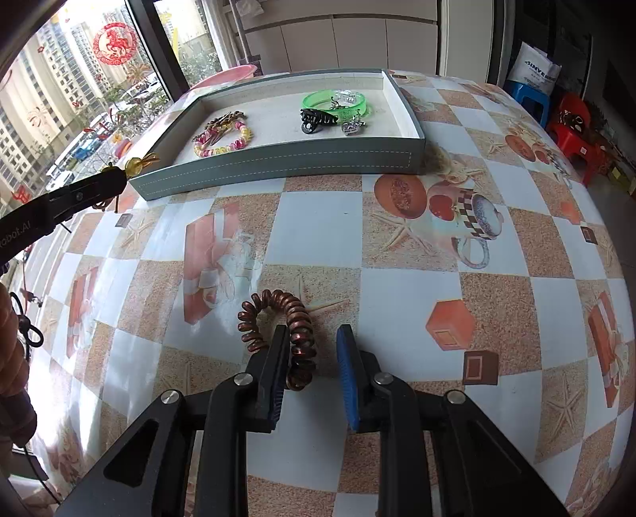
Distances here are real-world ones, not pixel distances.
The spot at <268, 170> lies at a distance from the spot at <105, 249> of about 20.1 cm.
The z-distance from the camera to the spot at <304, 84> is 27.6 cm.
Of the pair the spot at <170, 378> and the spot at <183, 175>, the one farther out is the spot at <183, 175>.
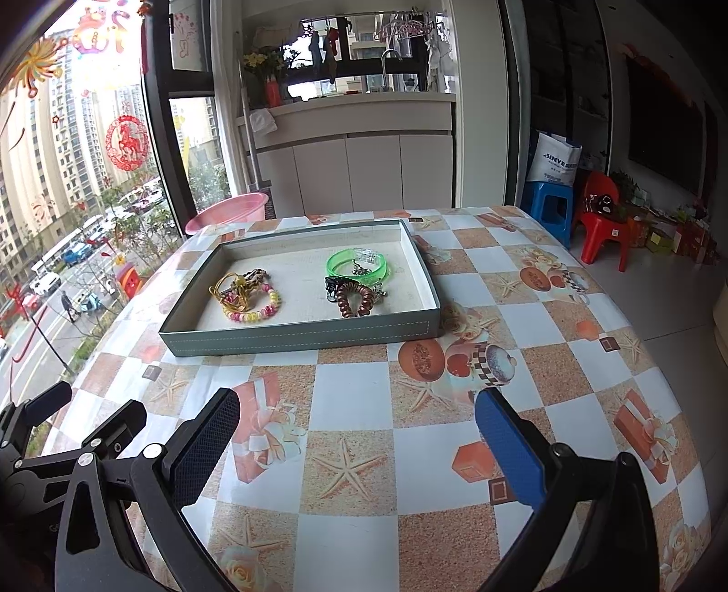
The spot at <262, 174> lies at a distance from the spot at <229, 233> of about 110.6 cm.
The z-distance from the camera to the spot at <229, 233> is 51.5 cm.
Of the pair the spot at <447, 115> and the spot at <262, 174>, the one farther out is the spot at <262, 174>.
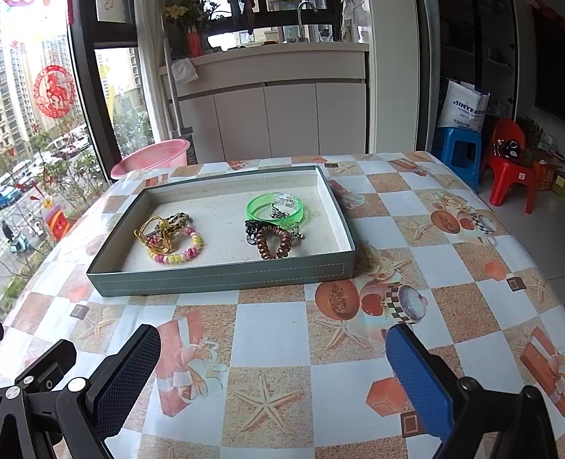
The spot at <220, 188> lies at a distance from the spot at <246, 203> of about 5.9 cm.
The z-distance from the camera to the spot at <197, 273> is 24.0 cm.
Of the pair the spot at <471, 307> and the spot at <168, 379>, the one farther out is the spot at <471, 307>.
